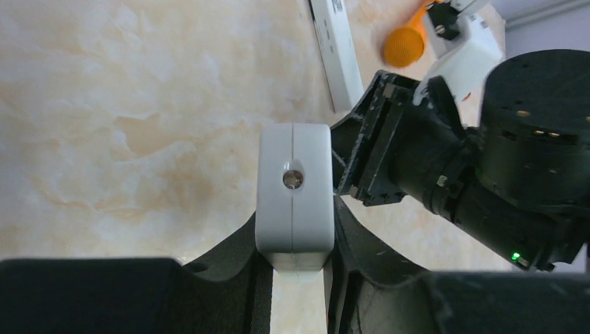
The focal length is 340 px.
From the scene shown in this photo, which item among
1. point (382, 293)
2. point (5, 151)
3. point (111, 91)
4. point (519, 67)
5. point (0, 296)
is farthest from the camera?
point (111, 91)

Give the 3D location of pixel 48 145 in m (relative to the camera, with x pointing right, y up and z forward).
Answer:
(-0.145, 0.012, 0.200)

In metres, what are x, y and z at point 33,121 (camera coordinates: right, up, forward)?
(-0.151, 0.027, 0.195)

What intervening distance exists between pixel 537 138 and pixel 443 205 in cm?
9.2

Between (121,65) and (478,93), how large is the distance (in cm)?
64.0

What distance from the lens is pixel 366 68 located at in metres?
0.408

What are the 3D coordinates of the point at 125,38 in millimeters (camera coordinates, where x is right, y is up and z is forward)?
(-116, 88, 230)

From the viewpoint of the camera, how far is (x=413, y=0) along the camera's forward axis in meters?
0.495

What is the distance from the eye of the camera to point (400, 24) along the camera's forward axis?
18.37 inches

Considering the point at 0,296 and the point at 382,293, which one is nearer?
the point at 0,296

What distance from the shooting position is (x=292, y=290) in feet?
1.033

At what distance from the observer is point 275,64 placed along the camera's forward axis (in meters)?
0.315

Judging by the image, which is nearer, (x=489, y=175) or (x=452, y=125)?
(x=489, y=175)

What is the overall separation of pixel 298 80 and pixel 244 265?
28.0 cm

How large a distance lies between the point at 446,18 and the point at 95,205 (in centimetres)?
25.1

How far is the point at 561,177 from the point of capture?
13.5cm

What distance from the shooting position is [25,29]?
0.639 feet

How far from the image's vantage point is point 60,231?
20.2 cm

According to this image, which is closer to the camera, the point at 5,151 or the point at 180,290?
the point at 180,290

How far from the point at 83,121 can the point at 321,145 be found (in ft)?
0.597

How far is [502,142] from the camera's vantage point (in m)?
0.141

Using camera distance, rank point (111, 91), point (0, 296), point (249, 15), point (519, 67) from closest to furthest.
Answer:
point (0, 296), point (519, 67), point (111, 91), point (249, 15)

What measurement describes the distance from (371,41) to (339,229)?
369 millimetres
